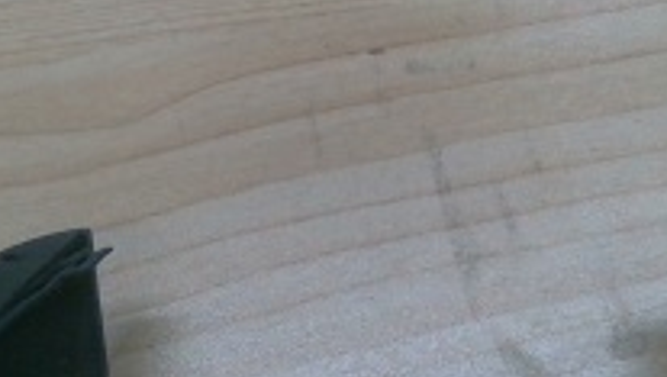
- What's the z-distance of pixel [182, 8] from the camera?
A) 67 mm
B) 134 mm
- B
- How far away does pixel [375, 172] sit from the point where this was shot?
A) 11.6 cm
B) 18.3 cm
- A
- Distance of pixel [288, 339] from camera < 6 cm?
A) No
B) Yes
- A
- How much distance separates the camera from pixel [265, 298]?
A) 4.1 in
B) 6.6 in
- A
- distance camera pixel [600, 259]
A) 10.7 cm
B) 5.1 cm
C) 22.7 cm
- A
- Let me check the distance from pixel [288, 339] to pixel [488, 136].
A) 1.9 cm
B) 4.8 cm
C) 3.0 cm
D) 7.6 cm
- B
